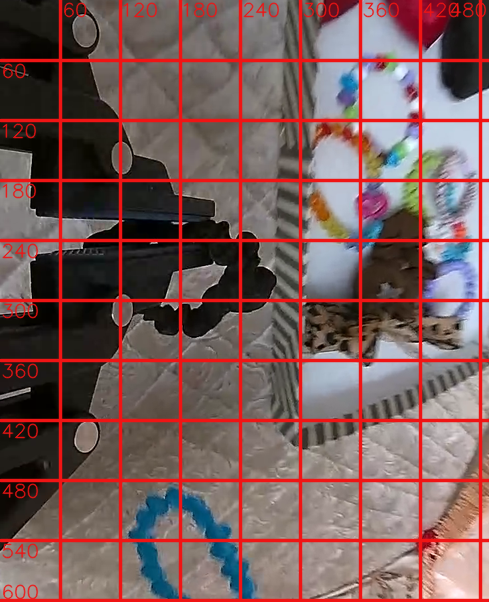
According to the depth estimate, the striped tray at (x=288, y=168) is 8 inches from the camera.
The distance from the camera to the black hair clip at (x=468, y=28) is 7 inches.
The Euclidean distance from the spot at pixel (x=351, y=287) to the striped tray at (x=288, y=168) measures 4 inches.
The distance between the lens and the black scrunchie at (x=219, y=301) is 6 inches.
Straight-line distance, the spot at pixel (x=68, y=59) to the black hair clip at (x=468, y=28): 10 inches.
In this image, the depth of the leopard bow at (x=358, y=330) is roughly 9 inches.
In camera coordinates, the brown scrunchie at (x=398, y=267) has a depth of 10 inches.
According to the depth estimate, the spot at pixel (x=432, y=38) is 8 inches from the camera.
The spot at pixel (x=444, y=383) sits 12 inches from the camera.
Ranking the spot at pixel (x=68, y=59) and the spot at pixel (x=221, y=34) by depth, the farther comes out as the spot at pixel (x=221, y=34).
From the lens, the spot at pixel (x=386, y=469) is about 15 inches away.
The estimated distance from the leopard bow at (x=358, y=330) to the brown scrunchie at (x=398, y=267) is 2 inches.
